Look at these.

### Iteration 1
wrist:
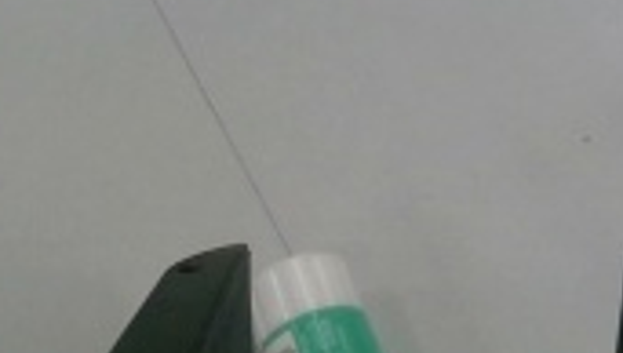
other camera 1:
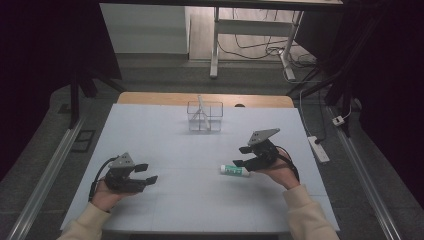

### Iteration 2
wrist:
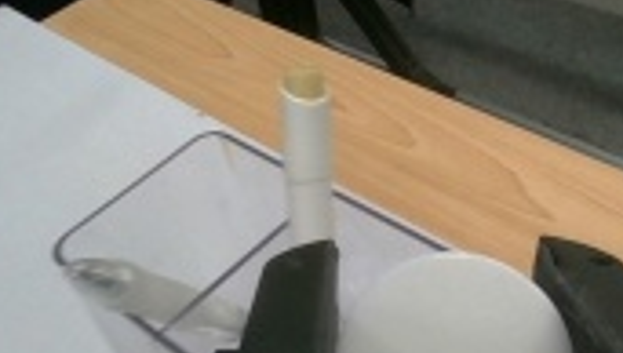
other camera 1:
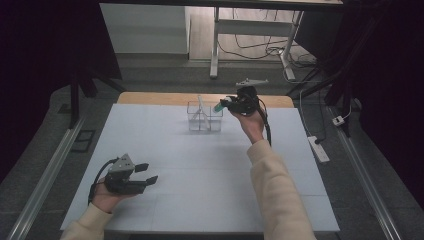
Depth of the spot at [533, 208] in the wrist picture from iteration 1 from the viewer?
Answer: approx. 20 cm
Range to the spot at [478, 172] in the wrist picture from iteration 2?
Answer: approx. 38 cm
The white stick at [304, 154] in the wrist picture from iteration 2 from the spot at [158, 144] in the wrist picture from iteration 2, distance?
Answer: approx. 22 cm
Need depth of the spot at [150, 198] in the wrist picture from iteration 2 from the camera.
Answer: approx. 23 cm
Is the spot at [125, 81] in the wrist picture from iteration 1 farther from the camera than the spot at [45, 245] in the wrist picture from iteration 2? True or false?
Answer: false
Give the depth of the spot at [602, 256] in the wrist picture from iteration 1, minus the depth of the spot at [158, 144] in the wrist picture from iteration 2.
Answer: -21 cm
